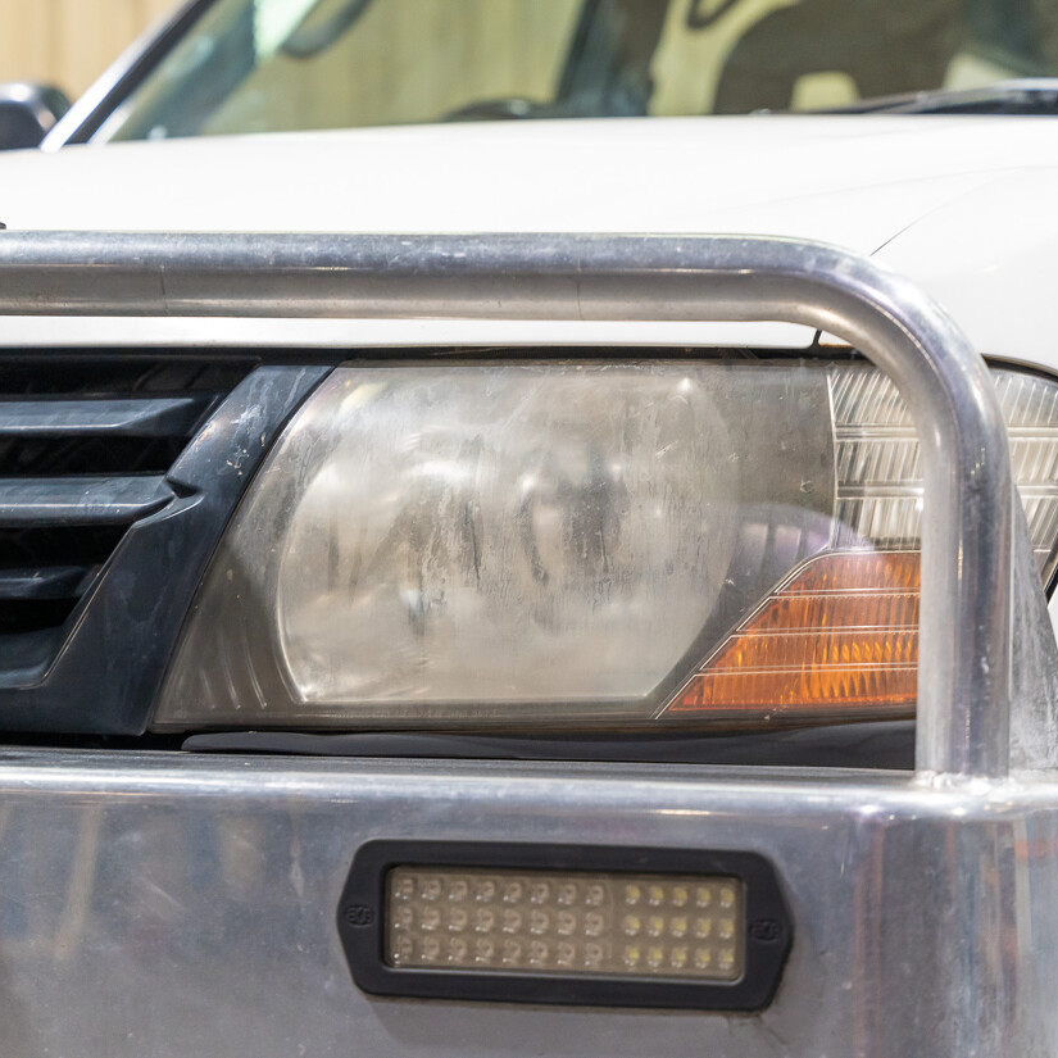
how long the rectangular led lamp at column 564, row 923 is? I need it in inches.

8.6 in.

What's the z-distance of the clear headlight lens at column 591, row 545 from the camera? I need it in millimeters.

1186 mm.

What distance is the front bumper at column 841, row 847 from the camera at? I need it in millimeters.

1068 mm.

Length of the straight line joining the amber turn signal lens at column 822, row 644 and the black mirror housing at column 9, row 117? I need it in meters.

1.432 m.

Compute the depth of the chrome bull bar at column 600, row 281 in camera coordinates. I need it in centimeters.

110.5 cm.

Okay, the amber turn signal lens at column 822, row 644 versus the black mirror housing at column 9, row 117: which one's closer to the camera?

The amber turn signal lens.

